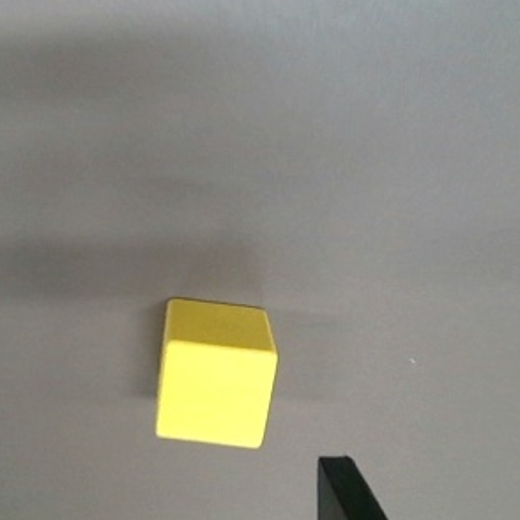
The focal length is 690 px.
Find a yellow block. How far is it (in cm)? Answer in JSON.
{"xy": [218, 351], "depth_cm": 28.3}
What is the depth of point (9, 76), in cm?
30.7
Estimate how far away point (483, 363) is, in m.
0.340
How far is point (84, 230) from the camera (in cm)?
32.8
